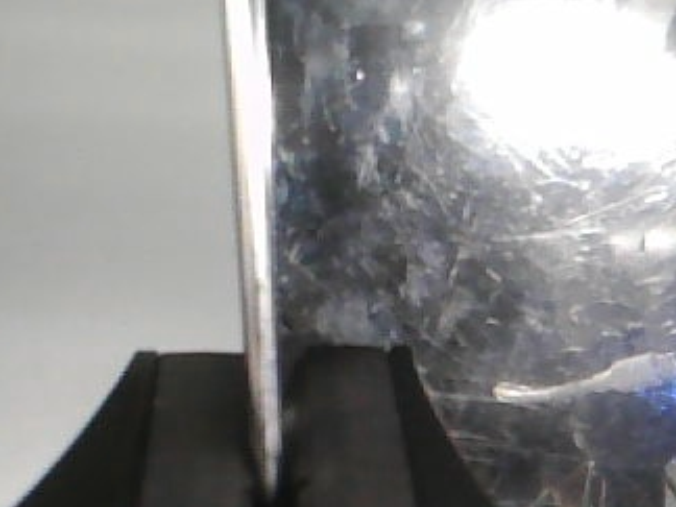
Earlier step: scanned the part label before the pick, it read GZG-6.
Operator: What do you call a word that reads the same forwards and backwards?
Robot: A palindrome
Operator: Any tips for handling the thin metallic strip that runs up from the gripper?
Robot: Keep a steady grip on its flat faces and move slowly so the thin edge doesn't slip or scrape anything.
Operator: How far is point (416,145) from where the picture was taken, in m? Return JSON.
Robot: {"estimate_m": 0.141}
Operator: How far is it from point (311,270) over to the spot at (549,288), in m? Return JSON.
Robot: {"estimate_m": 0.035}
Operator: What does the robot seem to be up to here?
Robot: Gripping a thin, flat item by its edge
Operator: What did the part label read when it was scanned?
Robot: The label read GZG-6.
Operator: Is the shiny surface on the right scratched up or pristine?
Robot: It's scratched and scuffed all over.
